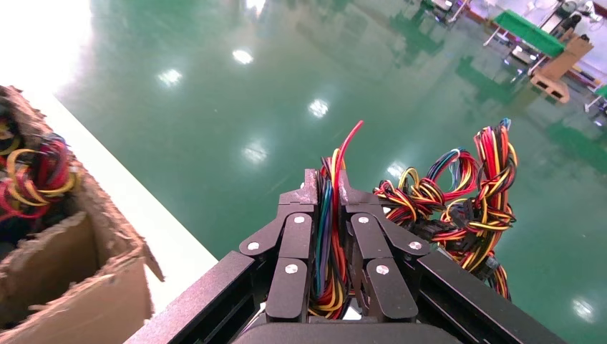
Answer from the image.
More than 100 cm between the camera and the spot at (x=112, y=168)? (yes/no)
no

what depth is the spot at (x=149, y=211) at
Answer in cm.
59 cm

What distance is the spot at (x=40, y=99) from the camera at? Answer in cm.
70 cm

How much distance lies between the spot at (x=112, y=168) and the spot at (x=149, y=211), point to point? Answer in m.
0.13 m

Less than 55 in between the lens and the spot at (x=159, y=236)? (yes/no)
yes

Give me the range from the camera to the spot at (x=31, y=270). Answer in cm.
32 cm

